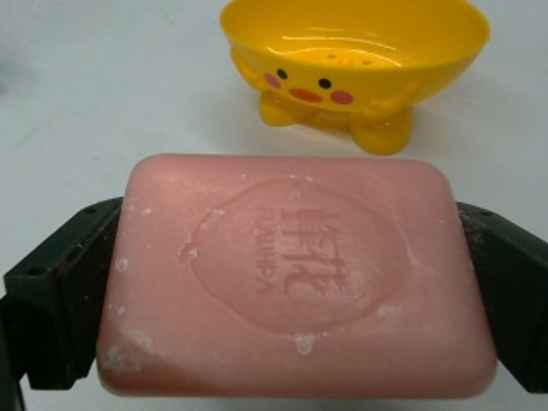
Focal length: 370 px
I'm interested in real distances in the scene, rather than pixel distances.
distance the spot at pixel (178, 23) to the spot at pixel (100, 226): 28.3 cm
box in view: no
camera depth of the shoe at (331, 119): not found
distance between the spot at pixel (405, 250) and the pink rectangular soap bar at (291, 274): 2.4 cm
